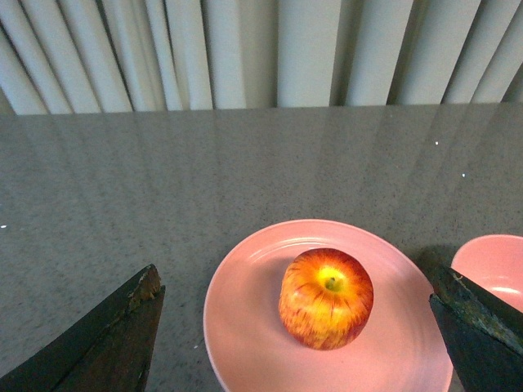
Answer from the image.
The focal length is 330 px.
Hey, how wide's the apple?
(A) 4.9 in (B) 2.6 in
B
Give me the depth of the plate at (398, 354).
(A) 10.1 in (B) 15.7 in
A
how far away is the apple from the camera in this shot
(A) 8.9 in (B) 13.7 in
A
